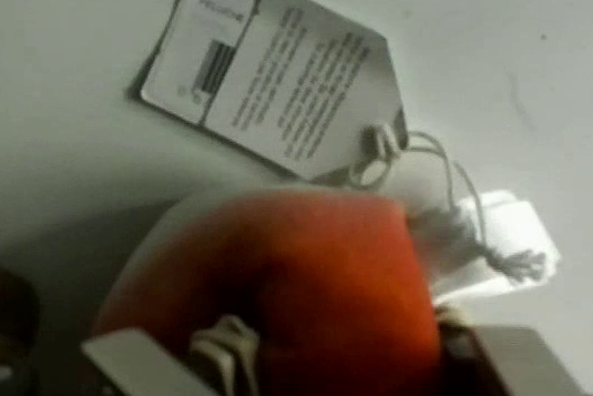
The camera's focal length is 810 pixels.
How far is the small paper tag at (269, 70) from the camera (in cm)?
17.4
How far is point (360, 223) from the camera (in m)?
0.136
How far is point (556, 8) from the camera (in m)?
0.160
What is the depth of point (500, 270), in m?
0.171
